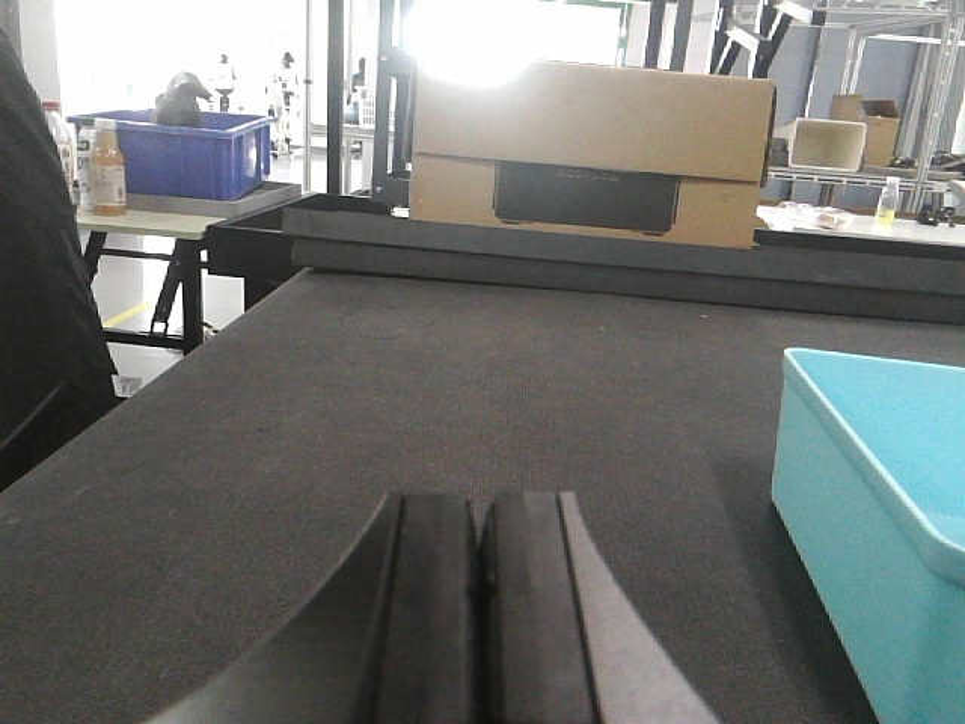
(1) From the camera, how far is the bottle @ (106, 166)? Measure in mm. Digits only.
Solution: 1660
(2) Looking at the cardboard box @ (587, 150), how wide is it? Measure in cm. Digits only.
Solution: 22.3
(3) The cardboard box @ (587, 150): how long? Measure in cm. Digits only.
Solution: 48.2
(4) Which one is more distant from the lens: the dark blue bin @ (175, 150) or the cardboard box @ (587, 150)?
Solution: dark blue bin
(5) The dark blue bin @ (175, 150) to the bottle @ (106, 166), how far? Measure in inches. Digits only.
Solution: 7.0
